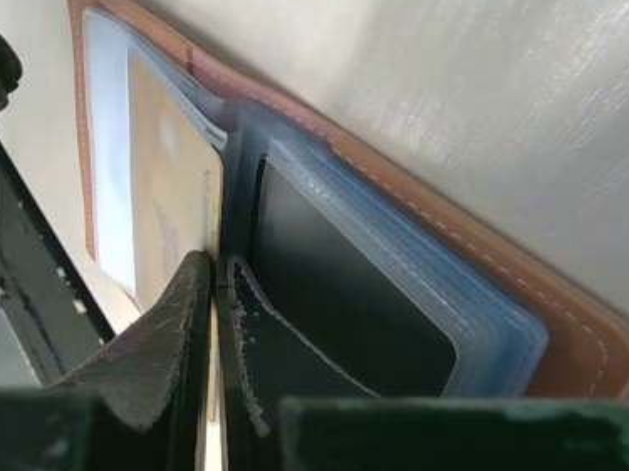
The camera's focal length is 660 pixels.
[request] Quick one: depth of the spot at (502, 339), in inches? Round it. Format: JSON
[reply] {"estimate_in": 4}
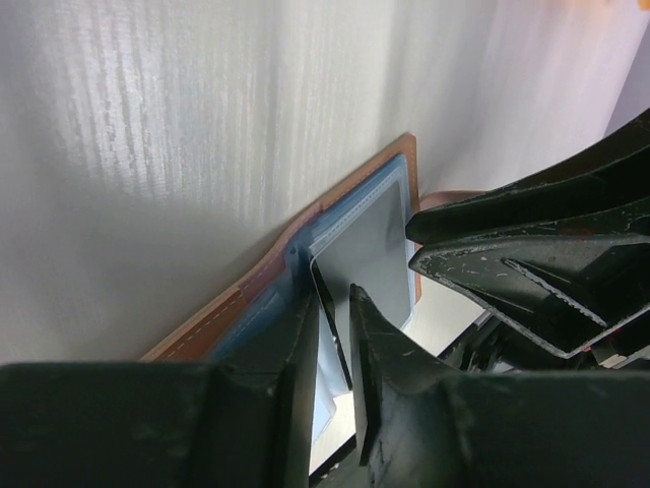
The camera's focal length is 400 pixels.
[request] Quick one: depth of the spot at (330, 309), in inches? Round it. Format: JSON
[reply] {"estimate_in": 6}
